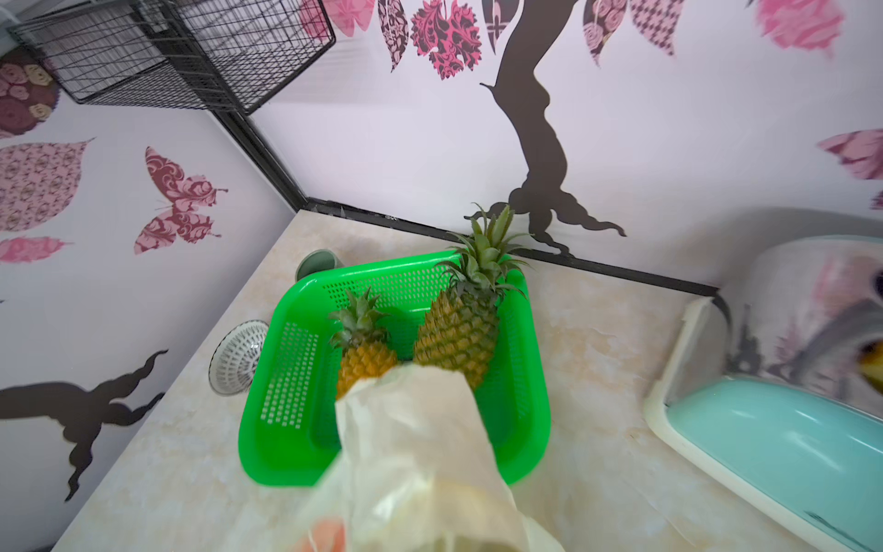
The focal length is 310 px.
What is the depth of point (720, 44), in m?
0.262
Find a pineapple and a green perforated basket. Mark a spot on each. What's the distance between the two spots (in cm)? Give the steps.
Pineapple: pixel (369, 359), depth ≈ 40.0 cm
Green perforated basket: pixel (289, 443), depth ≈ 42.2 cm
Offset in the image plane ≈ 16.0 cm
Depth offset = 42.2 - 40.0 = 2.2 cm
Distance = √(offset in the image plane² + depth offset²) = √(16.0² + 2.2²) = 16.2 cm
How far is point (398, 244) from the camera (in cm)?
61.9
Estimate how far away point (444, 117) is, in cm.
43.2
